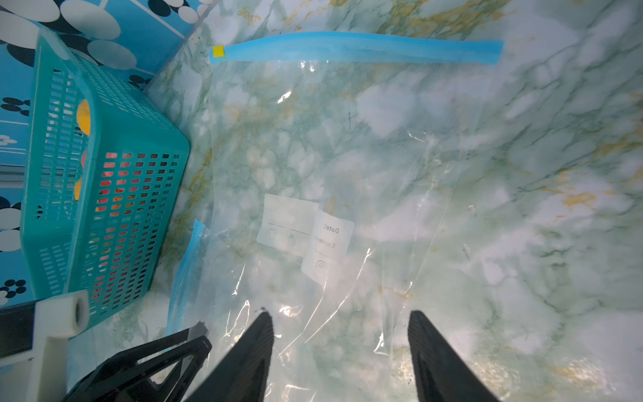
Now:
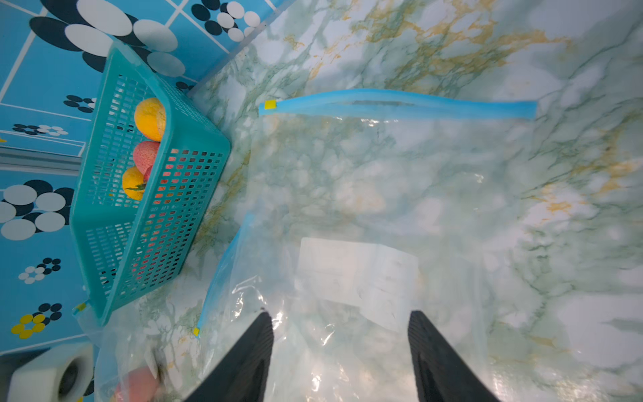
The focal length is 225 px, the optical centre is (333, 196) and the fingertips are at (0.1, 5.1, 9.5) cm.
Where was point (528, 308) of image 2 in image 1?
[542, 330]
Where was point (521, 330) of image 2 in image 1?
[534, 357]
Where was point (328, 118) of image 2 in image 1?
[292, 105]
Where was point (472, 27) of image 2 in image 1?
out of view
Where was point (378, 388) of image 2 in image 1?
out of view
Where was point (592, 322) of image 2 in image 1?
[629, 348]
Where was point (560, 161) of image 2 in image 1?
[579, 139]
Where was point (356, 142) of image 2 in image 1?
[325, 131]
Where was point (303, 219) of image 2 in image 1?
[271, 226]
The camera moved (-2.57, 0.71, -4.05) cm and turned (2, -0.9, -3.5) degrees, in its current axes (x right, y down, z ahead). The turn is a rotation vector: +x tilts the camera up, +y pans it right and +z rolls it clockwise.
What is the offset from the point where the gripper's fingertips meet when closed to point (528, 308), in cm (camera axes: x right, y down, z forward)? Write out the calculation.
Same point in image 1: (542, 330)
Lens distortion: small
With the camera's turn undone = (542, 330) rotated by (-2, 0.9, 3.5) degrees = (544, 356)
Shift in y = 356 - 308 = 48 px
Pixels from centre = 356 - 196 = 160 px
Depth = (focal length * move down - pixels from centre * move ahead) / shift = (225 * 0.71 - 160 * (-4.05)) / 48 = (159.75 - (-648)) / 48 = 807.75 / 48 = 16.8 cm
Right of the camera: about 14.5 cm
Down from the camera: about 7.8 cm
Offset = (right, down, depth) - fingertips = (14.5, 7.8, 16.8) - (0.1, 5.1, 9.5) = (14.4, 2.7, 7.3) cm
Between the fingers? no
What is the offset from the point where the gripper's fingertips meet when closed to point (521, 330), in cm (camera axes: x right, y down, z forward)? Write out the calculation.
Same point in image 1: (534, 357)
Lens distortion: small
With the camera's turn undone = (534, 357) rotated by (-2, 0.9, 3.5) degrees = (535, 384)
Shift in y = 384 - 330 = 54 px
Pixels from centre = 384 - 196 = 188 px
Depth = (focal length * move down - pixels from centre * move ahead) / shift = (225 * 0.71 - 188 * (-4.05)) / 54 = (159.75 - (-761.4)) / 54 = 921.15 / 54 = 17.1 cm
Right of the camera: about 14.3 cm
Down from the camera: about 9.5 cm
Offset = (right, down, depth) - fingertips = (14.3, 9.5, 17.1) - (0.1, 5.1, 9.5) = (14.2, 4.4, 7.6) cm
Between the fingers? no
